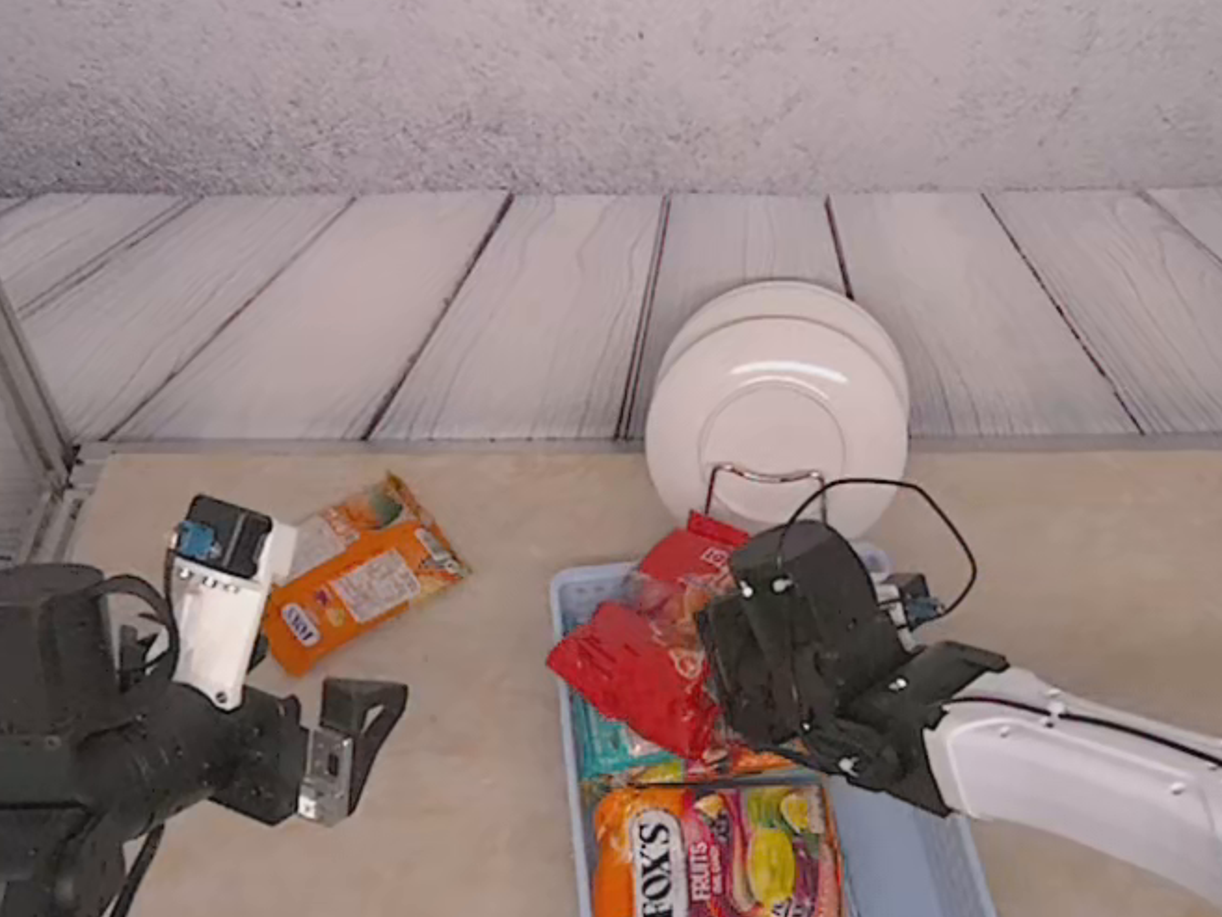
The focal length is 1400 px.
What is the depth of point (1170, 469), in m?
1.22
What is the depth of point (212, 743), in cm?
63.8
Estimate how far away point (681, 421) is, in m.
1.06
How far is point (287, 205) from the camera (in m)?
1.08
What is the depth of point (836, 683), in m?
0.73
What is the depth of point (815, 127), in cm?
103.0
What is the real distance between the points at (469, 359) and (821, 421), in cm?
32.7
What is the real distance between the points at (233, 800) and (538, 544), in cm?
53.3
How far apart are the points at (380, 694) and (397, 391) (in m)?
0.59
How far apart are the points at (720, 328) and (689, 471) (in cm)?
11.0
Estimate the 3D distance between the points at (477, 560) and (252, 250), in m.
0.30
